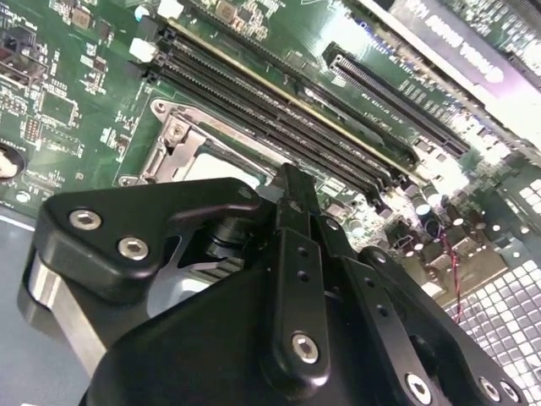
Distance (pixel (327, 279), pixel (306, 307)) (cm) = 3.2
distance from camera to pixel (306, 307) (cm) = 7.5
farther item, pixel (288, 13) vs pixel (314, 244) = pixel (288, 13)
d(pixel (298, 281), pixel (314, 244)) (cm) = 2.2
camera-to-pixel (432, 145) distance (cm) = 18.7
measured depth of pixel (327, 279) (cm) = 10.6
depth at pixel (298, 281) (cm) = 8.2
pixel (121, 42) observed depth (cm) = 15.4
